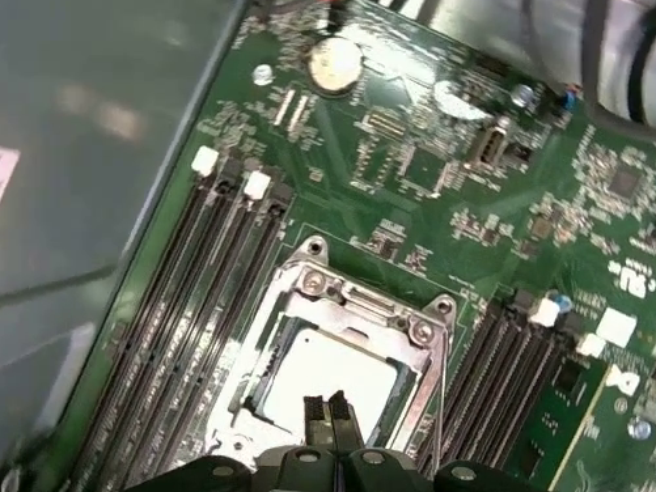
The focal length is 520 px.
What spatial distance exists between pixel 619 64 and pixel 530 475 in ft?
0.549

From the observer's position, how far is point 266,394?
200 mm

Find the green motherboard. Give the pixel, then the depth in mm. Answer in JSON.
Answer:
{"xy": [406, 164], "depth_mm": 203}

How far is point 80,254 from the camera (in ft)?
0.494

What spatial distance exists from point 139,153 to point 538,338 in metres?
0.160

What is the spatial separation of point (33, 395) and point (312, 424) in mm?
105

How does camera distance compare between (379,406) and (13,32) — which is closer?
(13,32)

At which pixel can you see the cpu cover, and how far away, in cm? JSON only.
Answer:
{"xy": [343, 300], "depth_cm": 19.9}

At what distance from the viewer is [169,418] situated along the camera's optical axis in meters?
0.202

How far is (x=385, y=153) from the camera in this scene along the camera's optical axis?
0.665 ft

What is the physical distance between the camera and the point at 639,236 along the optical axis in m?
0.210

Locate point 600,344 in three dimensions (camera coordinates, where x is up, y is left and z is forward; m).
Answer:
(-0.035, -0.097, 0.189)

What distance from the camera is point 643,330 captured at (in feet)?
0.696

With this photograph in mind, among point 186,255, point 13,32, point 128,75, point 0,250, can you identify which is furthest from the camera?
point 186,255

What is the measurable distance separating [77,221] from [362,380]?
0.381 ft

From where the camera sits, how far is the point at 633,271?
21.1 centimetres

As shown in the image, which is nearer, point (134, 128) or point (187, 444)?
point (134, 128)

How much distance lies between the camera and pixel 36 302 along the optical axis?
13.5 centimetres

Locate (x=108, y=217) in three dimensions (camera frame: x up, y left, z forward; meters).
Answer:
(0.009, 0.070, 0.160)
